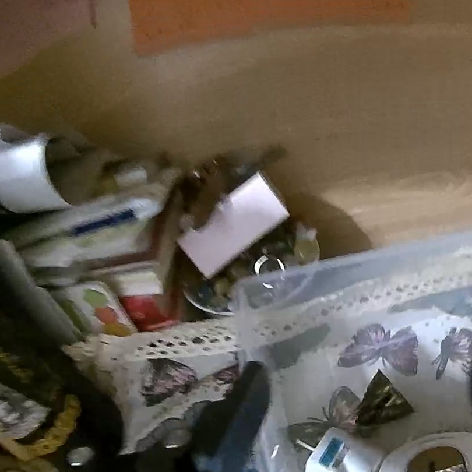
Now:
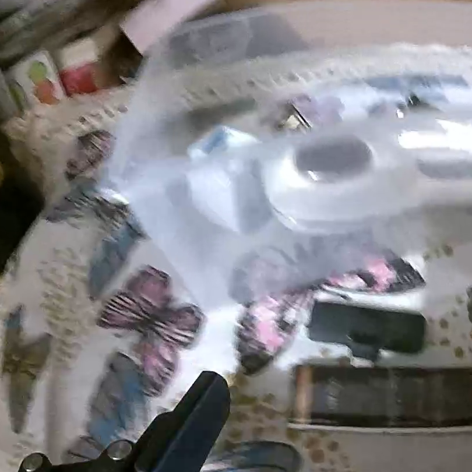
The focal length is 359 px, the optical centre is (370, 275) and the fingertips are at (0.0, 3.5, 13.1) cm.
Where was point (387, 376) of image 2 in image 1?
out of view
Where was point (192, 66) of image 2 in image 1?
[268, 306]
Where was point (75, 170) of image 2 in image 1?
[152, 393]
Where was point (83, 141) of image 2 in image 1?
[156, 367]
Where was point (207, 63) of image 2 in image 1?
[282, 301]
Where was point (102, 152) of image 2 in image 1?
[180, 384]
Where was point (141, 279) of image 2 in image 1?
out of view
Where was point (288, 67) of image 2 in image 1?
[360, 292]
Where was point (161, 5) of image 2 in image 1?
[224, 227]
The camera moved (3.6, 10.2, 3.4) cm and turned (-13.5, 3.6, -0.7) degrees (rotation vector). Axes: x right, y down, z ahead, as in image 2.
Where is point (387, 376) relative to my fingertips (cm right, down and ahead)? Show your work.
Match in image 1: out of view, so can't triangulate
Depth by eye ≈ 11.7 cm
Right of the camera = (x − centre x) × depth / focal length = (387 − 370) × 11.7 / 359 = 0.6 cm
Down from the camera = (y − centre y) × depth / focal length = (376 − 275) × 11.7 / 359 = 3.3 cm
From the fingertips = (right, down, depth) − fingertips = (0.6, 3.3, 11.7) − (0.0, 3.5, 13.1) = (0.6, -0.2, -1.4) cm
Between the fingers? yes
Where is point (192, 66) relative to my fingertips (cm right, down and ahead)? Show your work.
Match in image 1: (268, 306)
Lens distortion: too large to triangulate
Depth by eye ≈ 18.0 cm
Right of the camera ≈ -11.4 cm
Down from the camera ≈ -13.4 cm
From the fingertips = (right, down, depth) − fingertips = (-11.4, -13.4, 18.0) − (0.0, 3.5, 13.1) = (-11.4, -16.9, 4.9) cm
Between the fingers? no
